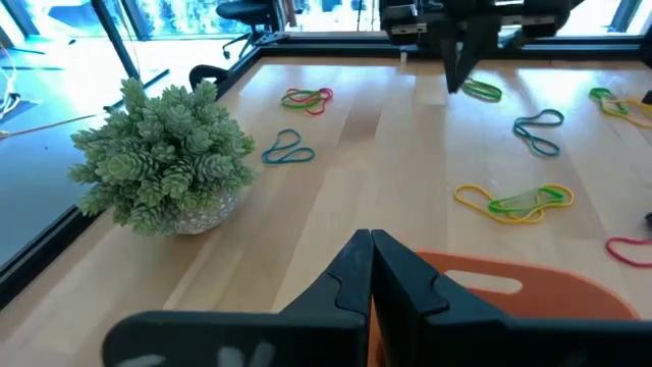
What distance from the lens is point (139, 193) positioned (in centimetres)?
25.3

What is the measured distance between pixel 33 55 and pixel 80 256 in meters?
4.615

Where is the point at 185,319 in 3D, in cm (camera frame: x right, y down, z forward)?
(-1.5, 1.4, 3.5)

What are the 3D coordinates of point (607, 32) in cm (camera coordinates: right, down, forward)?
(53.0, -29.4, 62.1)

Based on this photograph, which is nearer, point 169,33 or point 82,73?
point 82,73

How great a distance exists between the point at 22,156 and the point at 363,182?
8.562 feet

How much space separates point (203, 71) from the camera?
605 millimetres

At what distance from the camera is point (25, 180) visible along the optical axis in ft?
6.124

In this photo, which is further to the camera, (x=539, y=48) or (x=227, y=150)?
(x=539, y=48)

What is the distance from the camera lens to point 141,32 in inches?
139.82

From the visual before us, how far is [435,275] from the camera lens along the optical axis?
0.072 m

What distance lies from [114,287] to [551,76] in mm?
684

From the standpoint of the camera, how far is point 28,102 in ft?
8.740

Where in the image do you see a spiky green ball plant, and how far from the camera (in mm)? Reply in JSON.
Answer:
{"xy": [162, 158], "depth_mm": 259}

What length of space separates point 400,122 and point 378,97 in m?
0.087

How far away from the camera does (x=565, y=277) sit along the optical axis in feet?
0.618

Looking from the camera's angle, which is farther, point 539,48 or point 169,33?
point 169,33

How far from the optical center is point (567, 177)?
0.365 metres
